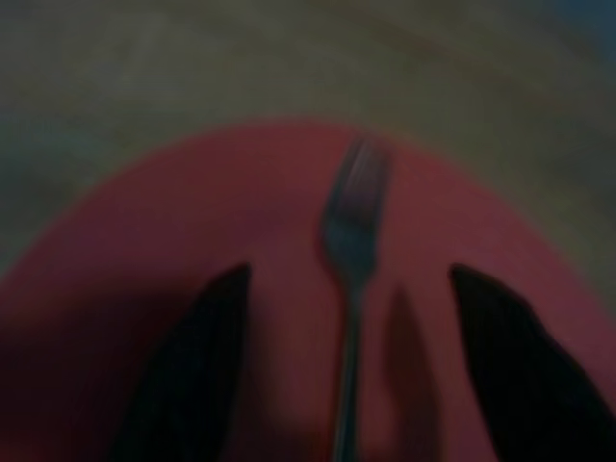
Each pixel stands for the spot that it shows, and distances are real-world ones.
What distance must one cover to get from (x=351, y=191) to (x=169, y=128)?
67mm

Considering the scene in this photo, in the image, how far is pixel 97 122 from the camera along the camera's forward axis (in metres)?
0.13

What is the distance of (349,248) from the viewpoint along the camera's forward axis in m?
0.13

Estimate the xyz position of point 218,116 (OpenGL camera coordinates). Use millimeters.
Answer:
(-33, 42, -148)

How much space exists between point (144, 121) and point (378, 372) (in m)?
0.11

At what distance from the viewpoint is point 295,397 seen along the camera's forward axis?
0.10 metres

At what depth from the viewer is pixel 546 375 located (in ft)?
0.23

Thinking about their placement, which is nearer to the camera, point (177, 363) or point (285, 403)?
point (177, 363)

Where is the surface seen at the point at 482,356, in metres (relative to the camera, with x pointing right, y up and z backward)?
(0.040, -0.029, -0.088)

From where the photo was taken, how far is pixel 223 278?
0.306 ft

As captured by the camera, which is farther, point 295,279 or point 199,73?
point 199,73

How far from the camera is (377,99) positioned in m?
0.19

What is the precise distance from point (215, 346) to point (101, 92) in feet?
0.35

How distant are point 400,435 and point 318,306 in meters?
0.04

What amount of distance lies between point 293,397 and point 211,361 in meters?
0.04

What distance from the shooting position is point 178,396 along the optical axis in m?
0.06

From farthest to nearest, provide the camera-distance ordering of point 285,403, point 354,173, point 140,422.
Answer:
1. point 354,173
2. point 285,403
3. point 140,422

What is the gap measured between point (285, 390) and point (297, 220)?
5.1cm

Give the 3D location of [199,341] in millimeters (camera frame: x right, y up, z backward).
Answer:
(-19, -21, -72)

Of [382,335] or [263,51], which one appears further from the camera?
[263,51]

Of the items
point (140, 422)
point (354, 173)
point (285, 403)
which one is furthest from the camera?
point (354, 173)

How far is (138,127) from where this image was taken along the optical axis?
0.13 meters

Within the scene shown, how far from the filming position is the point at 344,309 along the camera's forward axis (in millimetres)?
114
